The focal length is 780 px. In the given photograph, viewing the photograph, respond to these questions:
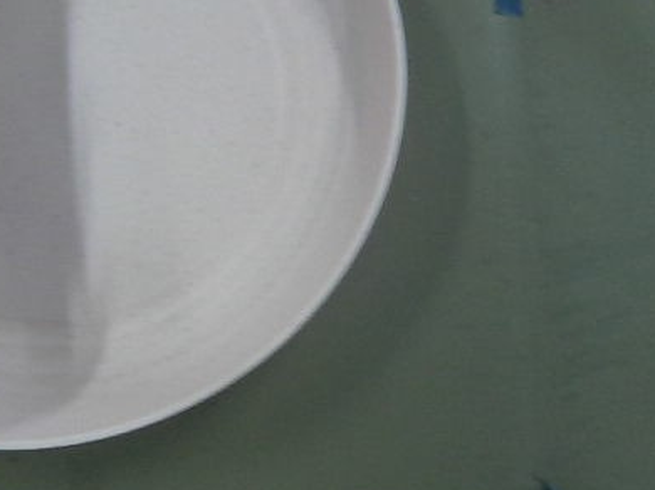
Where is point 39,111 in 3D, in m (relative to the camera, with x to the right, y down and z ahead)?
(-0.097, -0.045, 0.266)

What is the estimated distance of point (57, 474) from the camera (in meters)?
0.26

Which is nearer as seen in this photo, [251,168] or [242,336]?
[242,336]

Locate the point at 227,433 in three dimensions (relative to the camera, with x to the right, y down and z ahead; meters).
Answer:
(-0.034, 0.063, 0.260)

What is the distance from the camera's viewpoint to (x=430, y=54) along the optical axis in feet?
0.92

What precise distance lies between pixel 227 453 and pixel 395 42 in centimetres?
14.6

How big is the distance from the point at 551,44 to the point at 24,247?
0.20 m

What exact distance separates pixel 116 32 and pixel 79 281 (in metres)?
0.09

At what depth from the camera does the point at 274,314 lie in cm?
24.6

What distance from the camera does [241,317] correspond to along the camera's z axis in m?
0.25

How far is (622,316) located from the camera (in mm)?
272

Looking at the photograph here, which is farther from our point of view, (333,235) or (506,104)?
(506,104)

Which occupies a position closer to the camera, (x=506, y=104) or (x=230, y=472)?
(x=230, y=472)

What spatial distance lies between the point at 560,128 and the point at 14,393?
20.4cm

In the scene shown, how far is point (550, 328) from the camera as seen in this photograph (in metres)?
0.27

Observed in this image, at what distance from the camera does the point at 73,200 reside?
0.860 ft

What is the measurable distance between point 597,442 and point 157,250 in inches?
6.43

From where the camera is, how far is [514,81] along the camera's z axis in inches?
11.10

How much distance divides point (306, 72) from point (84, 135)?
7.8 cm

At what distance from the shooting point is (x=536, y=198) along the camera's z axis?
27.6cm

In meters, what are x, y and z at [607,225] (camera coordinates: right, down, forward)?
(0.099, -0.007, 0.276)
